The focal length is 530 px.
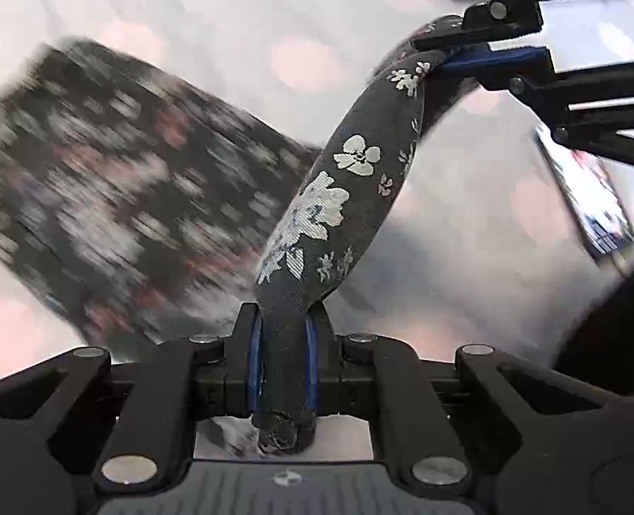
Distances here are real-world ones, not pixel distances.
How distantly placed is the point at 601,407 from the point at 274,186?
11.74 inches

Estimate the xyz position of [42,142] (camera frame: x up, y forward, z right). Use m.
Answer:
(0.076, 0.328, -0.192)

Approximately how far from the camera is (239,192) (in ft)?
1.137

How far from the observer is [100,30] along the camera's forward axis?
16.34 inches

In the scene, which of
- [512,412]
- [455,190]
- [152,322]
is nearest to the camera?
[512,412]

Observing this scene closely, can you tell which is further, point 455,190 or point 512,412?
point 455,190

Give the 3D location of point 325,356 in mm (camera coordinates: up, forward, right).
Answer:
(-20, 107, 2)

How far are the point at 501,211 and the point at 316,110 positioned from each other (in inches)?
6.92

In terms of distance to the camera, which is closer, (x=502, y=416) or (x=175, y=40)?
(x=502, y=416)

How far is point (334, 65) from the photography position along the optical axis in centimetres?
45.6

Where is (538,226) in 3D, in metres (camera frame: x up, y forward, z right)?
(0.022, 0.418, 0.186)

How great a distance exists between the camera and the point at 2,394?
0.074 meters

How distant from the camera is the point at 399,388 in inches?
3.42

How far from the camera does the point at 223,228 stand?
0.336 metres

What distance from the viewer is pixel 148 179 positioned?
336mm

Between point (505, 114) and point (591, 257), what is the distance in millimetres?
155

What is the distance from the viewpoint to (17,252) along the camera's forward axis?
0.303m

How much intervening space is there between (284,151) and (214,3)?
206 millimetres

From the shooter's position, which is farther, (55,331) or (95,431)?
(55,331)

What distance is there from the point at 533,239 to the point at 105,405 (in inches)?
15.46

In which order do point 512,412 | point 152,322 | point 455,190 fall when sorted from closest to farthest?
point 512,412, point 152,322, point 455,190

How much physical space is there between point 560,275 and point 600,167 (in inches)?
5.42

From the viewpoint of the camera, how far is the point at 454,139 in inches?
17.27
